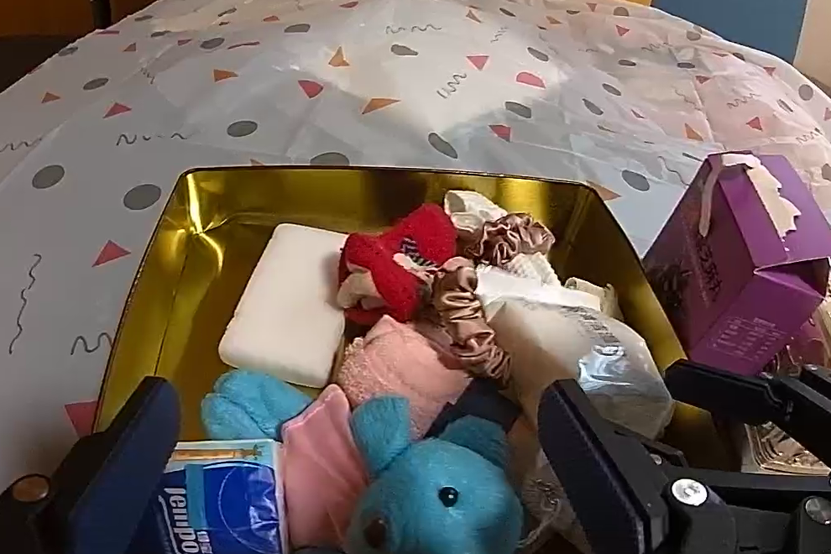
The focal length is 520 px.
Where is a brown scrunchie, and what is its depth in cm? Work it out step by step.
Position in the image: (457, 310)
Edge pixels: (444, 264), (487, 377)
Span in pixels = sqrt((487 - 444)**2 + (377 - 264)**2) = 121 px
Real span ~ 5.6 cm
Distance = focal length * real span / span in pixels = 520 * 5.6 / 121 = 24.1 cm
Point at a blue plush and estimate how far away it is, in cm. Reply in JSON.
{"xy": [434, 529], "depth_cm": 15.5}
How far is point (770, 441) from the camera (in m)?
0.21
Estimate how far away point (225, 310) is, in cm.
30.0
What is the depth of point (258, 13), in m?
0.69
